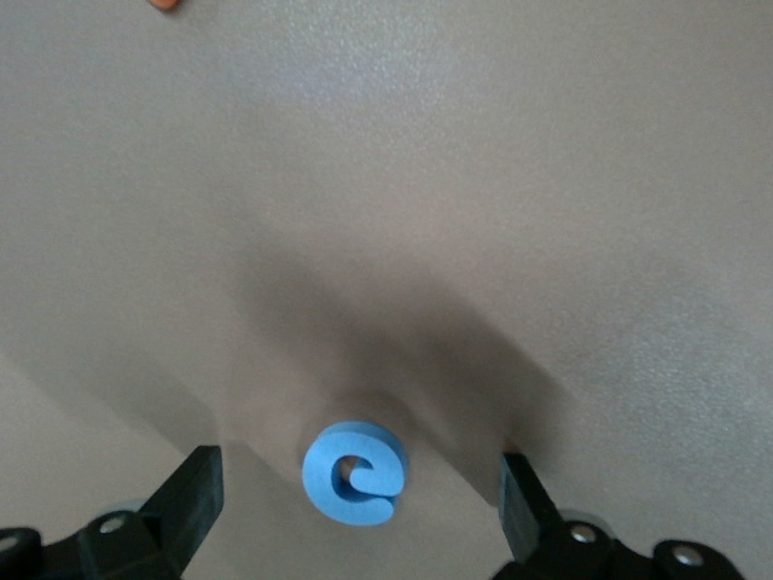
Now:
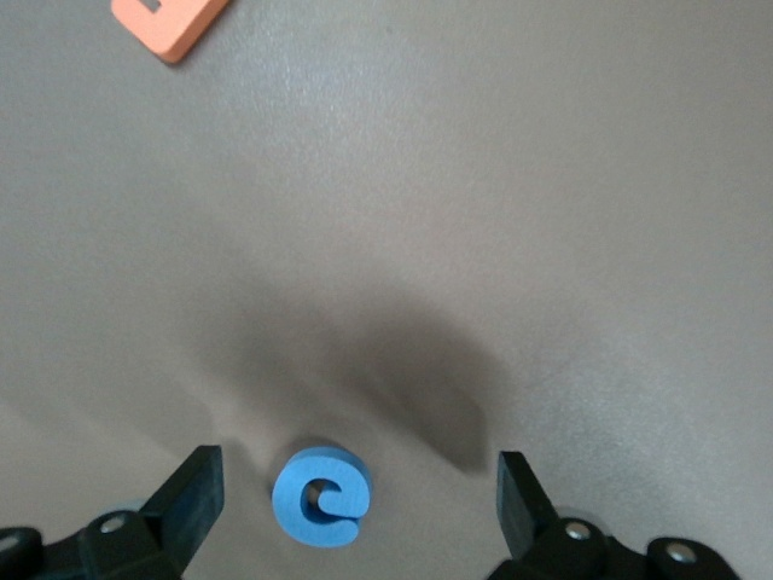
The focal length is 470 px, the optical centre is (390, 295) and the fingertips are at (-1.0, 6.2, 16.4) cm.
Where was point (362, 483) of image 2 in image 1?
[395, 460]
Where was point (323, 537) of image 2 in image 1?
[356, 515]
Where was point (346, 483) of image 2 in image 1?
[378, 461]
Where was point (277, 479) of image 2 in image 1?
[305, 455]
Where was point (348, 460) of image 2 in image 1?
[379, 437]
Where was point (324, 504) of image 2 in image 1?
[356, 481]
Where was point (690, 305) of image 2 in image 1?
out of view
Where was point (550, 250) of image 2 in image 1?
[607, 194]
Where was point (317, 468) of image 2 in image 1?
[346, 444]
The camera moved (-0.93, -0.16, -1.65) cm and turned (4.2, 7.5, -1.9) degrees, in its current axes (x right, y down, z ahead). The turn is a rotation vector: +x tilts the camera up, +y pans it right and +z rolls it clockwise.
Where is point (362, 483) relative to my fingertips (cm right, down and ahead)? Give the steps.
Match in image 1: (395, 460)
Lens distortion: small
Corrected for the turn = (395, 460) rotated by (-4.2, -7.5, 1.9) degrees = (326, 500)
Shift in x = 326 - 362 = -36 px
Pixels from centre = 326 - 390 = -64 px
Depth = (focal length × move right - pixels from centre × move ahead) / shift = (470 × (-0.93) - (-64) × (-1.65)) / (-36) = (-437.1 - 105.6) / (-36) = -542.7 / (-36) = 15.1 cm
Right of the camera = (x - centre x) × depth / focal length = (362 - 390) × 15.1 / 470 = -0.9 cm
Down from the camera = (y - centre y) × depth / focal length = (483 - 295) × 15.1 / 470 = 6.0 cm
Offset = (right, down, depth) - fingertips = (-0.9, 6.0, 15.1) - (-1.0, 6.2, 16.4) = (0.1, -0.2, -1.3) cm
Between the fingers? yes
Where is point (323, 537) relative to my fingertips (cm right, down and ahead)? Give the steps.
Match in image 1: (356, 515)
Lens distortion: small
Corrected for the turn = (356, 515) rotated by (-4.2, -7.5, 1.9) degrees = (282, 561)
Shift in x = 282 - 323 = -41 px
Pixels from centre = 282 - 390 = -108 px
Depth = (focal length × move right - pixels from centre × move ahead) / shift = (470 × (-0.93) - (-108) × (-1.65)) / (-41) = (-437.1 - 178.2) / (-41) = -615.3 / (-41) = 15.0 cm
Right of the camera = (x - centre x) × depth / focal length = (323 - 390) × 15.0 / 470 = -2.1 cm
Down from the camera = (y - centre y) × depth / focal length = (537 - 295) × 15.0 / 470 = 7.7 cm
Offset = (right, down, depth) - fingertips = (-2.1, 7.7, 15.0) - (-1.0, 6.2, 16.4) = (-1.1, 1.5, -1.4) cm
Between the fingers? maybe
